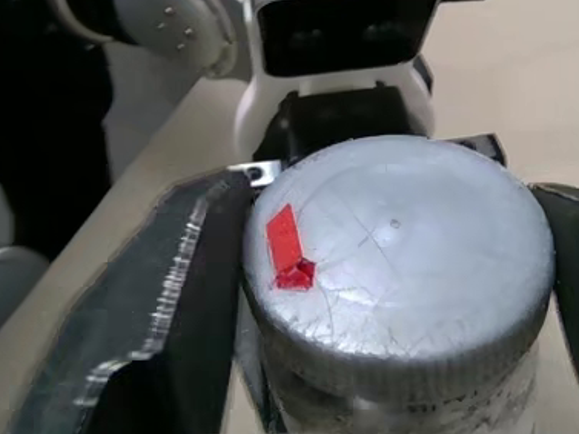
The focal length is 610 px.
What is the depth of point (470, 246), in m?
0.09
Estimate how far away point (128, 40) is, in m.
0.28
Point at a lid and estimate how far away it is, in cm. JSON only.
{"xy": [392, 263], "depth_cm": 8.6}
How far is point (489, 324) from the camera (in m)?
0.08
